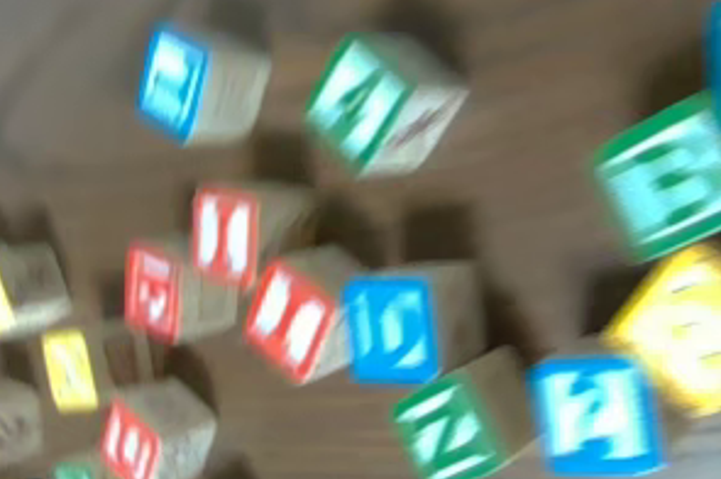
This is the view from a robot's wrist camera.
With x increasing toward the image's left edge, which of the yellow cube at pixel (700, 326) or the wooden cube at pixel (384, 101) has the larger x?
the wooden cube
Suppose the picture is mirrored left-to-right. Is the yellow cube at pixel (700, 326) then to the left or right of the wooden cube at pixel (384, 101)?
left
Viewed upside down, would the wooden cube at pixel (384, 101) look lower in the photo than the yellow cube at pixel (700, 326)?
yes
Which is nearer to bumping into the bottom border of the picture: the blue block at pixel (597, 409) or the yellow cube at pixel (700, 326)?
the blue block
